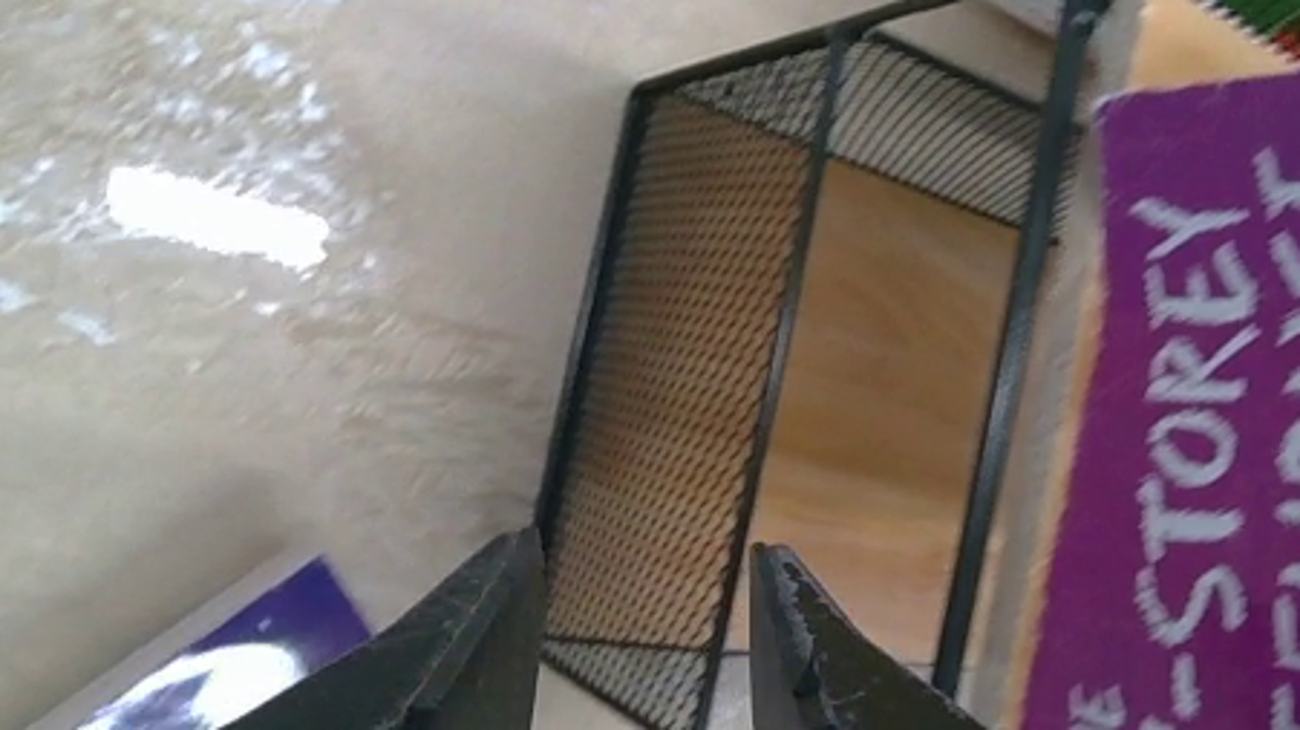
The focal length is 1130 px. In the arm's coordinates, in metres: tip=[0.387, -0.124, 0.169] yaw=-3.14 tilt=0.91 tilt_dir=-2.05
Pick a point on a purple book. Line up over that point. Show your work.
Purple book: pixel (278, 624)
Spot straight below the gripper: (340, 434)
Gap right in the image ≈ -0.023 m
Gap up in the image ≈ -0.036 m
Image right, in the arm's axes = (cos(yaw), sin(yaw)) = (cos(-3.14), sin(-3.14)) = (-1.000, -0.002)
Image up, in the arm's axes = (-sin(yaw), cos(yaw)) = (0.002, -1.000)
Move = gap right * image right + gap up * image up = -0.023 * (-1.000, -0.002) + (-0.036) * (0.002, -1.000) = (0.023, 0.036) m
Goal = tip + move = (0.387, -0.124) + (0.023, 0.036) = (0.410, -0.088) m
Length of the move = sqrt(0.023^2 + 0.036^2) = 0.043 m
Lined up before the move (within 0.02 m)? 0.043 >= 0.02, so no
